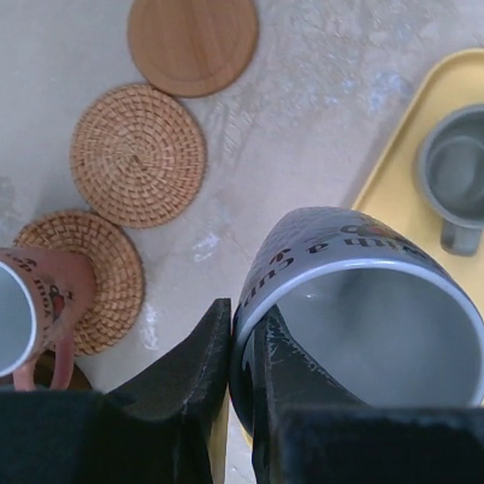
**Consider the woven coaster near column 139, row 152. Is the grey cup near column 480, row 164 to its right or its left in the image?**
right

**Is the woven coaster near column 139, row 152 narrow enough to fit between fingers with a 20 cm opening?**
yes

